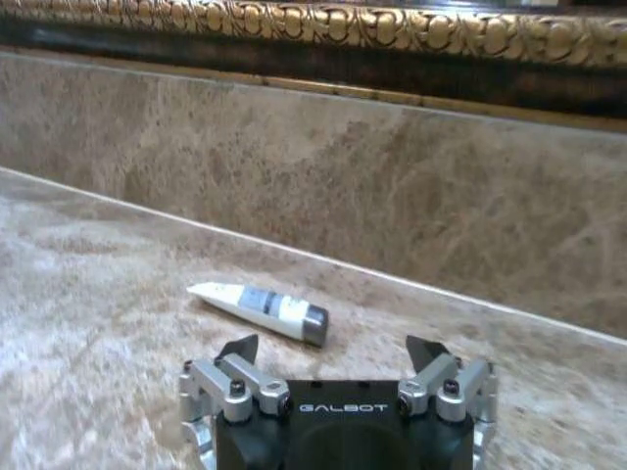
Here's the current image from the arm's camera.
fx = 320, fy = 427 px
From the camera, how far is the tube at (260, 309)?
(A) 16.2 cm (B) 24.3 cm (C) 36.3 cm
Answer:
B
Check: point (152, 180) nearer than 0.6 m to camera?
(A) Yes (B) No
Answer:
A
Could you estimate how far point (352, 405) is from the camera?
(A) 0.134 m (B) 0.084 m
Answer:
A
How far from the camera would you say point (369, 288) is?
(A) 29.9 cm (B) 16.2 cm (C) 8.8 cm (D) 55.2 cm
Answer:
A
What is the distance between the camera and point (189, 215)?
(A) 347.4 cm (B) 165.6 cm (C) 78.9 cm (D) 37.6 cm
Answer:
D
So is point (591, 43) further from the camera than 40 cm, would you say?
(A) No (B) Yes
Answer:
A
